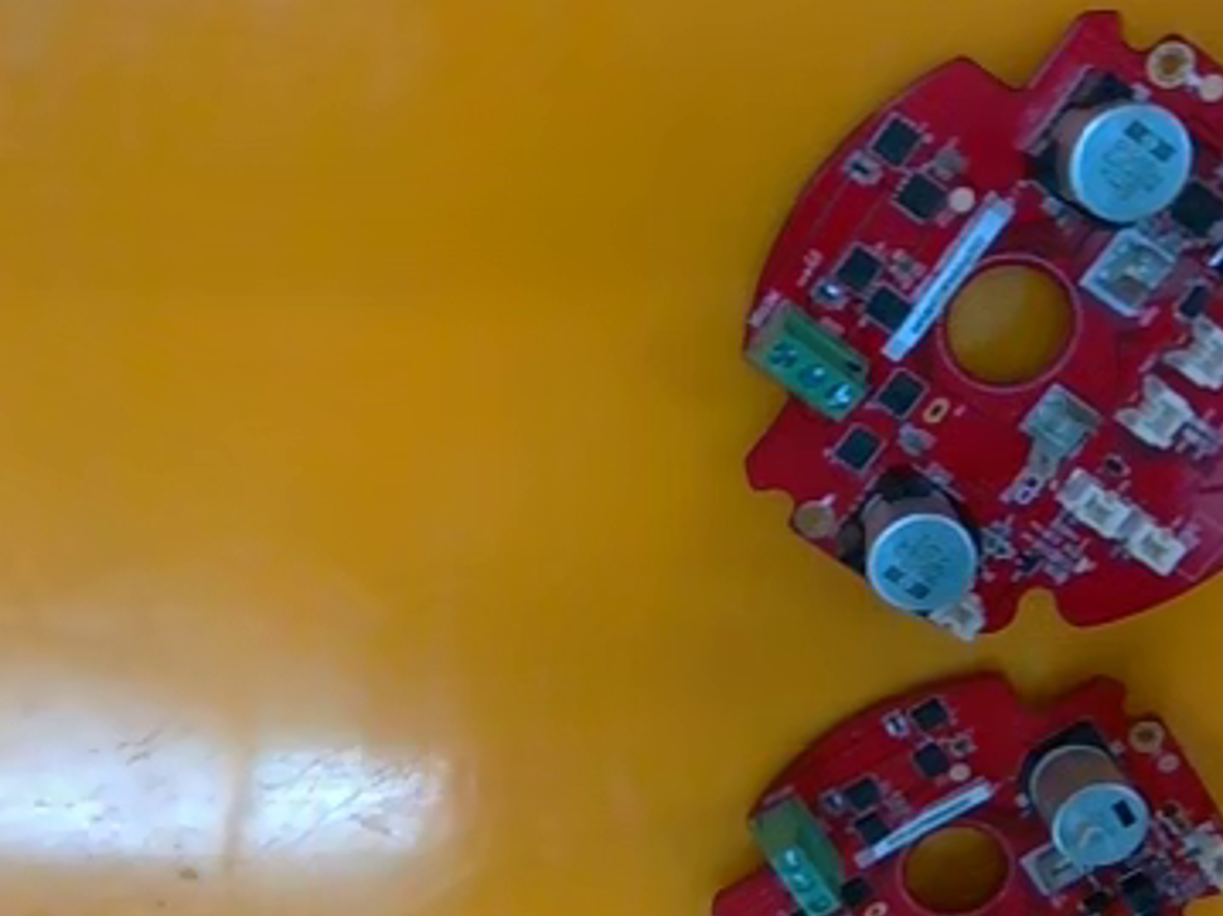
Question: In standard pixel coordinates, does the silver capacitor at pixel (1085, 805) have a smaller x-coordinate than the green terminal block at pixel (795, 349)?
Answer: No.

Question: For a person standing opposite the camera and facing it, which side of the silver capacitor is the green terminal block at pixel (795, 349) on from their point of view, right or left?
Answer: Right.

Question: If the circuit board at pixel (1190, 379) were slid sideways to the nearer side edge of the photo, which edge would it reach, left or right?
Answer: Right.

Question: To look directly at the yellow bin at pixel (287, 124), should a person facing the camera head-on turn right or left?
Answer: Right.

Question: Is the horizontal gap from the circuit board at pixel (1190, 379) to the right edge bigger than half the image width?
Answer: No.

